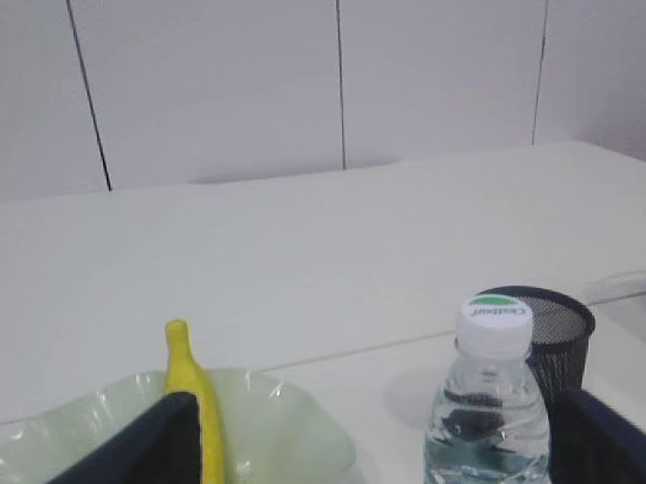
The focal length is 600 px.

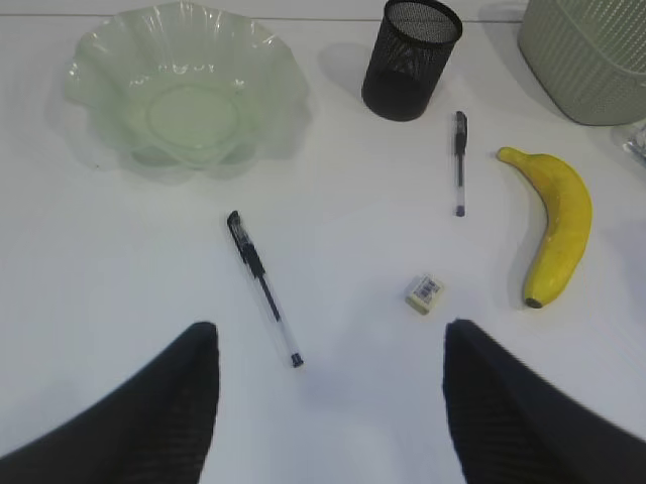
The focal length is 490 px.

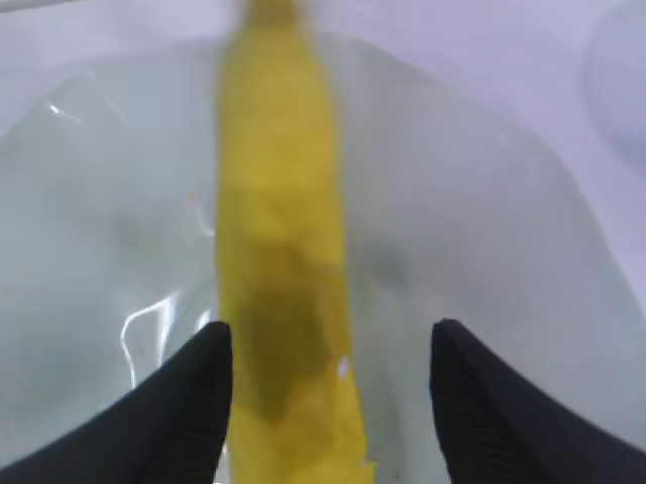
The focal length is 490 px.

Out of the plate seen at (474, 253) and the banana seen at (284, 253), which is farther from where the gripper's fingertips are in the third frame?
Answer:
plate
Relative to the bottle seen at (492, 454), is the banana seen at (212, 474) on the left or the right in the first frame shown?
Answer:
left
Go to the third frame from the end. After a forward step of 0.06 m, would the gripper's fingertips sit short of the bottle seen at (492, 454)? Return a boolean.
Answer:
true
